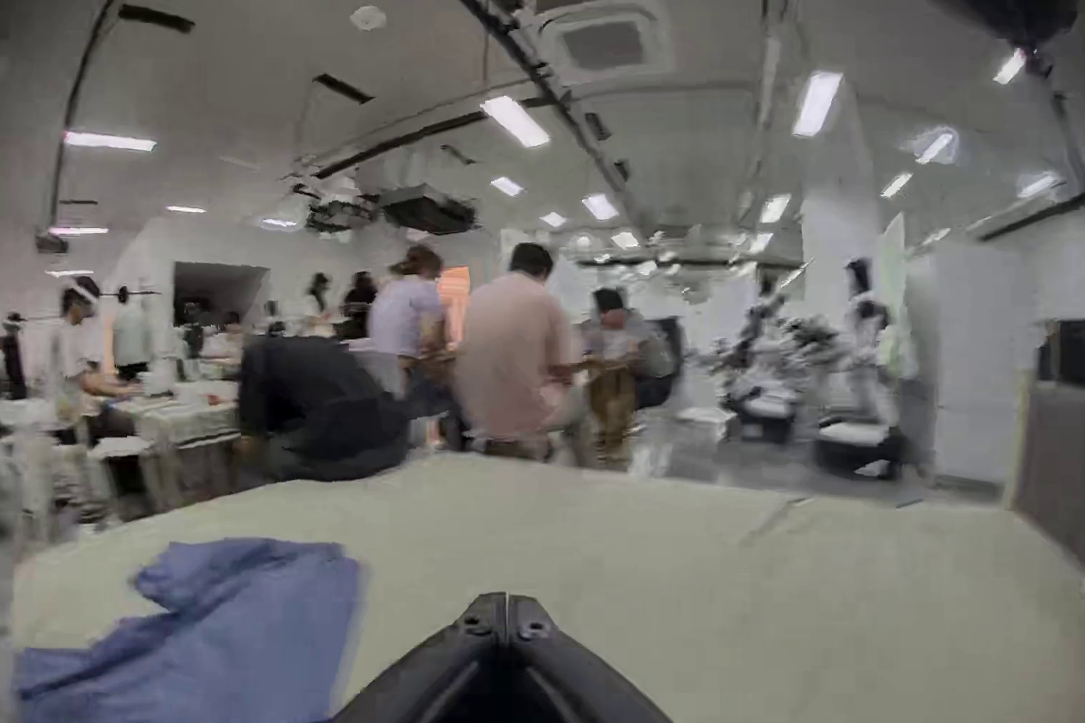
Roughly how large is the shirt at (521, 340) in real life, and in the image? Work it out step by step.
Physical size ≈ 62.3 cm
Opposite edges: (502, 438), (533, 280)
Size in the image = √((533 - 502)² + (438 - 280)²) = 161 px
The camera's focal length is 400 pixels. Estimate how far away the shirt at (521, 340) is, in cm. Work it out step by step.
Distance from the camera = focal length · physical size / size in the image = 400 · 62.3 / 161 = 154.8 cm
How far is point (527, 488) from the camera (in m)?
0.908
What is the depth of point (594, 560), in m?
0.583
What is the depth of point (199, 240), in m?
4.569
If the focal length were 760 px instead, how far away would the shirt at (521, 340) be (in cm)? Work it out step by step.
Distance from the camera = focal length · physical size / size in the image = 760 · 62.3 / 161 = 294.1 cm
